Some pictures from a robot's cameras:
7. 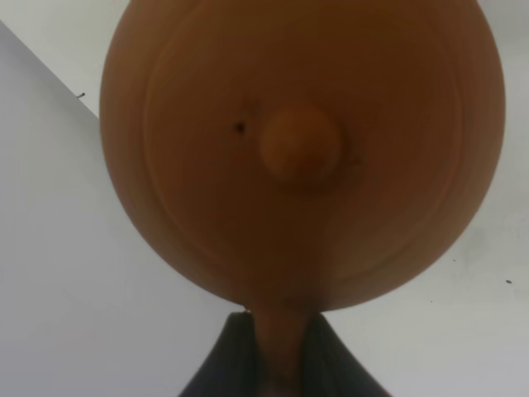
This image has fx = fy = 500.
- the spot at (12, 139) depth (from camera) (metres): 0.328
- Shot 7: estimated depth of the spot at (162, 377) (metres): 0.434
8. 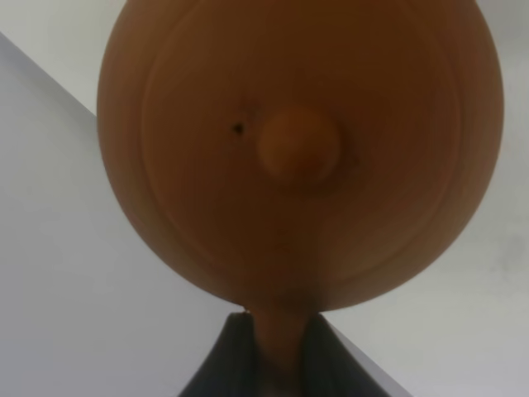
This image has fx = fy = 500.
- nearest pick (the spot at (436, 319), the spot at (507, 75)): spot at (507, 75)
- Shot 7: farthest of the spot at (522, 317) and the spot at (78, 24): spot at (522, 317)
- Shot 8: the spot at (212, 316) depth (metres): 0.429
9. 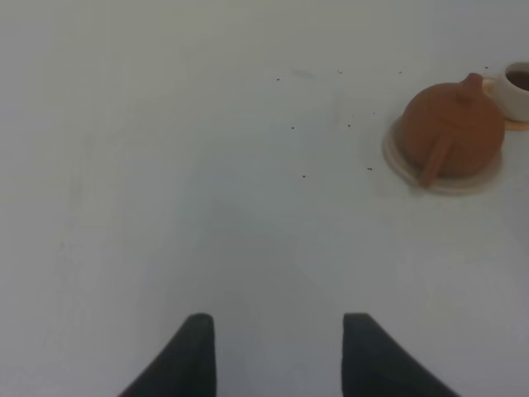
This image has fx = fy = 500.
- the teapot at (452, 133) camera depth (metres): 0.424
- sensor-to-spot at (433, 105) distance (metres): 0.432
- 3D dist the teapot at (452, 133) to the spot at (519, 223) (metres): 0.090
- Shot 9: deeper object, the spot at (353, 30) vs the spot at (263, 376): spot at (353, 30)
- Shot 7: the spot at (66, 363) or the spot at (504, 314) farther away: spot at (66, 363)
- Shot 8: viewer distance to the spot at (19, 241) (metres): 0.344
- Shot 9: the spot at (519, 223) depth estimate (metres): 0.413
